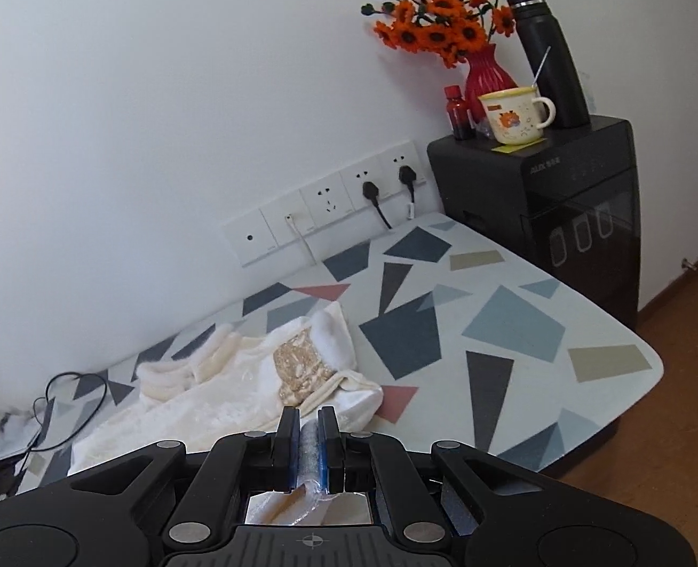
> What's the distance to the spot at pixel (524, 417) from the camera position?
33.2 centimetres
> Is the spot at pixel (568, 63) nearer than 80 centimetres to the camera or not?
Yes
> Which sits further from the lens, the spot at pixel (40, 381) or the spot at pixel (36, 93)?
The spot at pixel (40, 381)
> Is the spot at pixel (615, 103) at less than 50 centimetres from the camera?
No
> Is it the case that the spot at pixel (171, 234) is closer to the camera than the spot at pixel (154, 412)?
No
